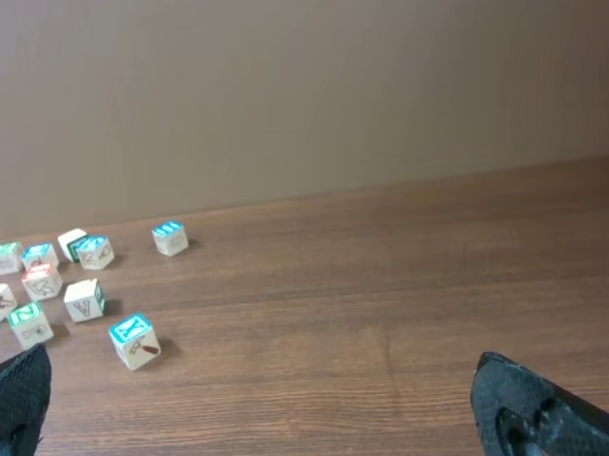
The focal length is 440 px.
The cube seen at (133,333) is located two hundred ninety-five millimetres from the end effector's fingertips.
